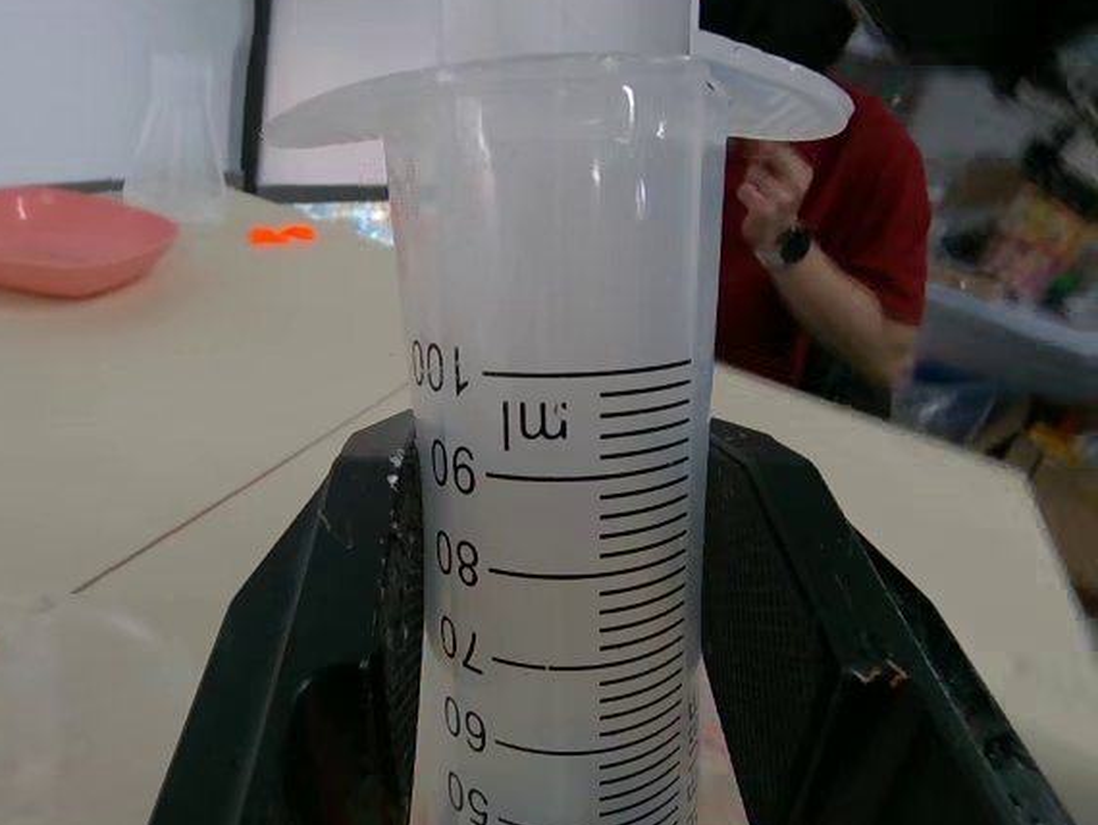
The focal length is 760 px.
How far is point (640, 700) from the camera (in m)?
0.083
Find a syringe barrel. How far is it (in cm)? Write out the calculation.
Position in the image: (557, 488)
Edges: (417, 446), (707, 446)
Size in pixels = 707 − 417 = 290 px
Real size ≈ 3.1 cm
Depth = focal length × real size ÷ size in pixels = 760 × 3.1 ÷ 290 = 8.1 cm
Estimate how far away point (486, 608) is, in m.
0.083
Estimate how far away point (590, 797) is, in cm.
8.5
